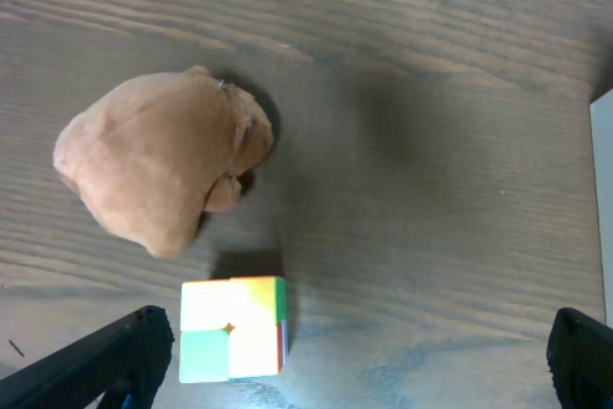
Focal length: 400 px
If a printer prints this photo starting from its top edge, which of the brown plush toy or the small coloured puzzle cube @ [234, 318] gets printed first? The brown plush toy
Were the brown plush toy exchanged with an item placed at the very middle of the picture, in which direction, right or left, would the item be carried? Left
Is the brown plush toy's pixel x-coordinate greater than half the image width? No
